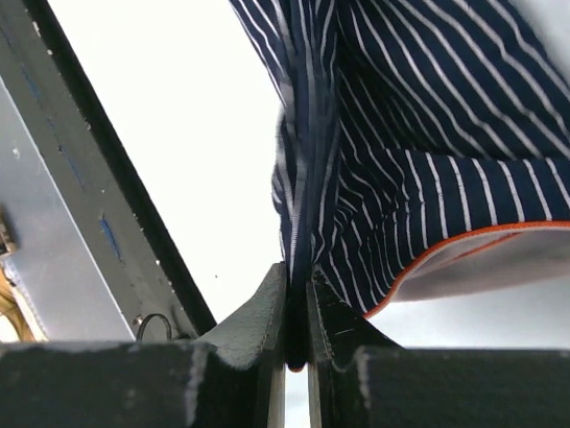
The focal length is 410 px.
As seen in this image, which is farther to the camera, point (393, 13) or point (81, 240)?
point (81, 240)

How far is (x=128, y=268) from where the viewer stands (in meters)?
0.392

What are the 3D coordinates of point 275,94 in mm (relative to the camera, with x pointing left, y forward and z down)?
(5, 215, -62)

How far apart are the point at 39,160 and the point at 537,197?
1.612ft

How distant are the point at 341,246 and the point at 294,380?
0.144 meters

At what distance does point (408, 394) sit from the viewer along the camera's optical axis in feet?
0.102

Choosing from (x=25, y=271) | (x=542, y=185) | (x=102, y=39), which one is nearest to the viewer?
(x=542, y=185)

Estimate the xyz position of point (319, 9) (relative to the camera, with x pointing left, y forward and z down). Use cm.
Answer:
(-1.3, 14.9, -7.4)

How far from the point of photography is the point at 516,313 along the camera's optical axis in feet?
0.532

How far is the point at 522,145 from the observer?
0.136 m

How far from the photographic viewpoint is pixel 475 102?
141mm

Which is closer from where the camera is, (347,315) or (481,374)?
(481,374)

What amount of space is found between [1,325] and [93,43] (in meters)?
0.993

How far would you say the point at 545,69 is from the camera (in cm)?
12.9

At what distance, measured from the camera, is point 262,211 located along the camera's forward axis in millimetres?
248

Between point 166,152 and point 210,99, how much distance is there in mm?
68

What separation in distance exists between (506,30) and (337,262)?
104 mm

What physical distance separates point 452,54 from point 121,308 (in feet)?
1.311

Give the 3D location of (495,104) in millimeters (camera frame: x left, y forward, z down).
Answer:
(-72, 138, -37)

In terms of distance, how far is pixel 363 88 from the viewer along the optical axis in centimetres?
16.9

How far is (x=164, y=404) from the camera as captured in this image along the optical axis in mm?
32

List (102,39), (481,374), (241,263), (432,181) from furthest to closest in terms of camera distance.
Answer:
(102,39)
(241,263)
(432,181)
(481,374)
